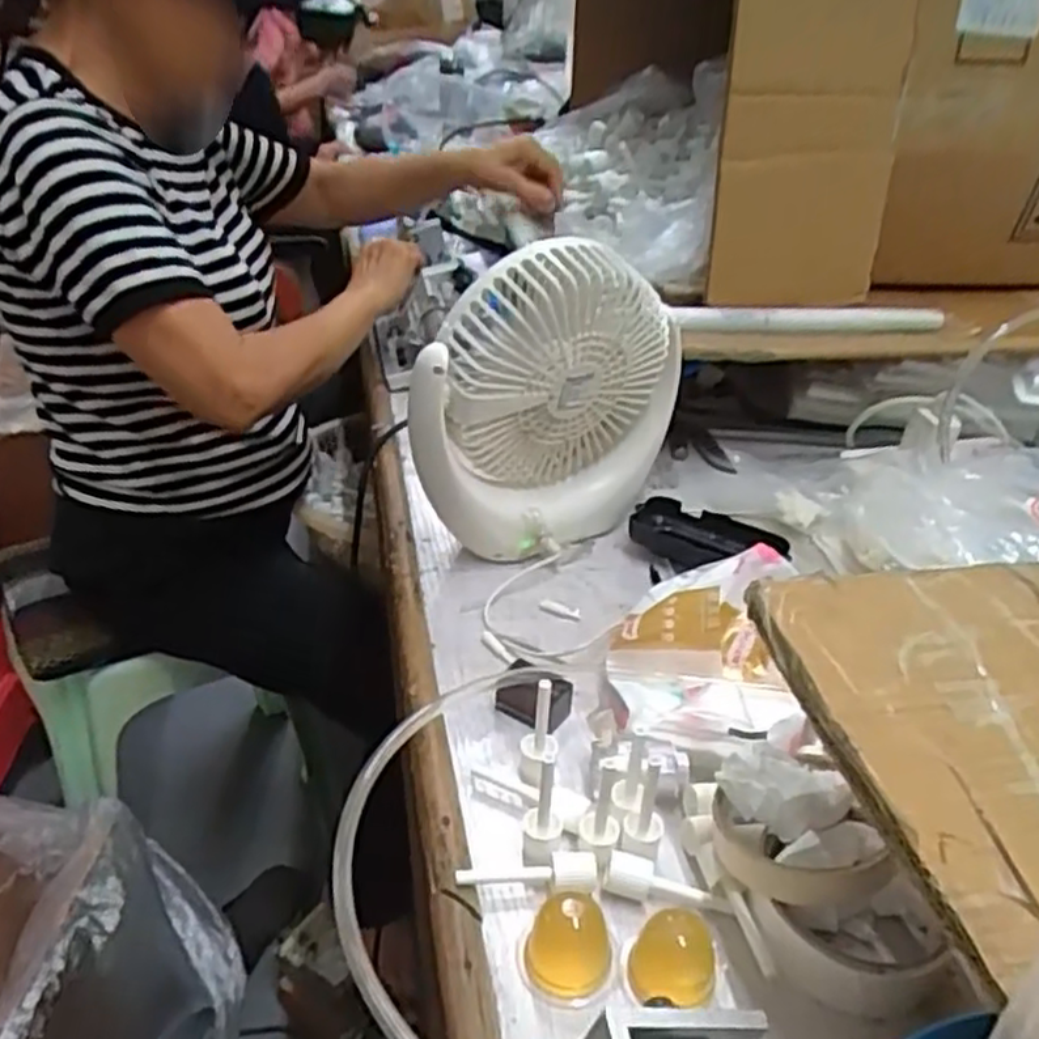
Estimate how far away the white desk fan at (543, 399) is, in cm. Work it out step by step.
Endpoints: (537, 240), (535, 552)
True size ~ 21.6 cm
Size in pixels = sqrt((537 - 535)**2 + (552 - 240)**2) = 312 px
Focal length ~ 900 px
Depth = focal length * true size / size in pixels = 900 * 21.6 / 312 = 62.3 cm
